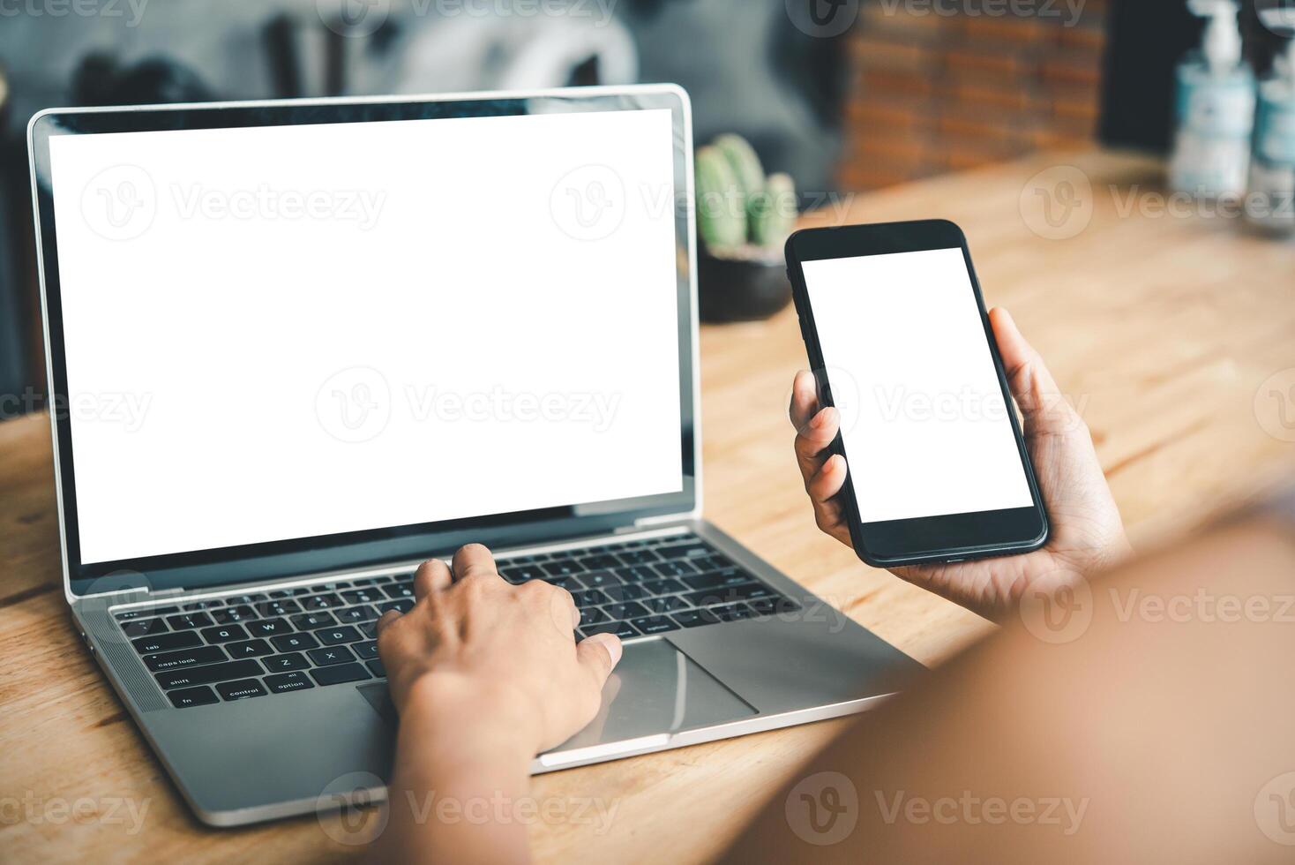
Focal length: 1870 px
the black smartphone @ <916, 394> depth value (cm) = 78
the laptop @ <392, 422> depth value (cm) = 80
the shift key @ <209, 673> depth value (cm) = 71
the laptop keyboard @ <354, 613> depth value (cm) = 75
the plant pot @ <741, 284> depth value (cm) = 111
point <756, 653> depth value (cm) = 74
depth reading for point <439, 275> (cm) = 80
